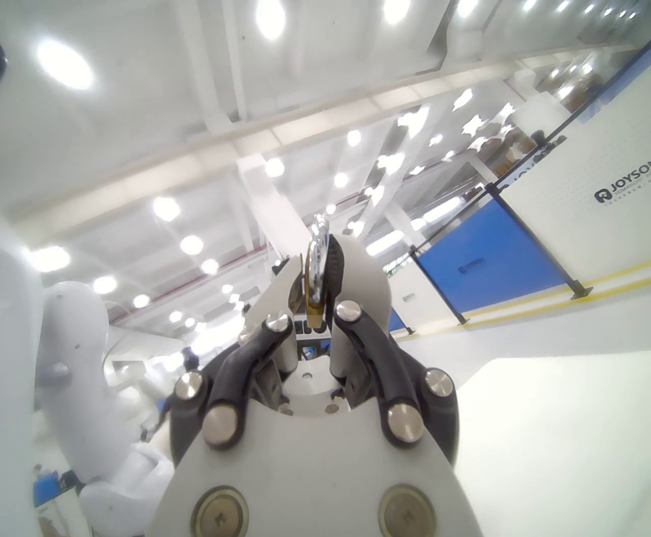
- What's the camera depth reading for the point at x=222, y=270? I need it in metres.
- 5.01 m
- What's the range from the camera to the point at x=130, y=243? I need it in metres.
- 3.38 m
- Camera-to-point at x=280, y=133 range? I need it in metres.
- 2.95 m
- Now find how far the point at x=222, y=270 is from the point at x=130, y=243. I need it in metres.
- 1.81 m
